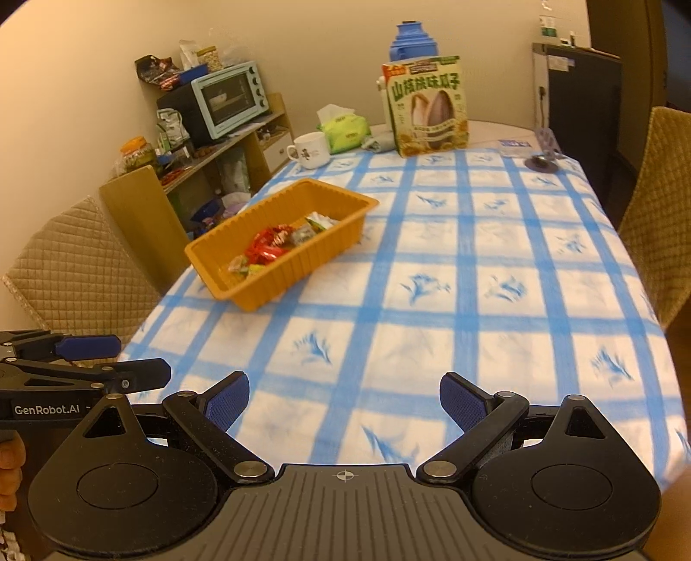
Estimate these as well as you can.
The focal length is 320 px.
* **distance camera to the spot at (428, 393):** 305 mm
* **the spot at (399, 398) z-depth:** 307 mm
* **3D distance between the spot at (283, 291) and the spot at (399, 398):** 237 mm
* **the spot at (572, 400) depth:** 74 mm
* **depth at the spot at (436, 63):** 564 mm
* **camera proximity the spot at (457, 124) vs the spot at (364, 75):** the spot at (457, 124)
